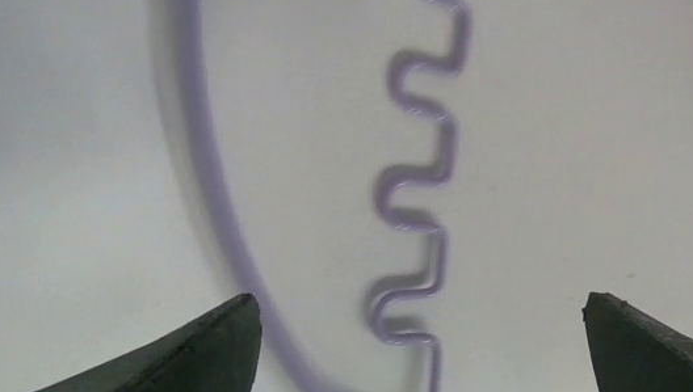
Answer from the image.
The estimated depth of the point at 689,359 from the camera is 87 mm.
The depth at the point at 404,387 is 240 mm.
From the lens, the point at 444,118 is about 243 mm away.
The point at 230,269 sits 205 mm from the camera.
The camera sees the point at 200,226 at a depth of 201 mm.
The camera is separated from the point at 370,75 by 227 mm.
The point at 231,134 appears at a camera distance of 204 mm.
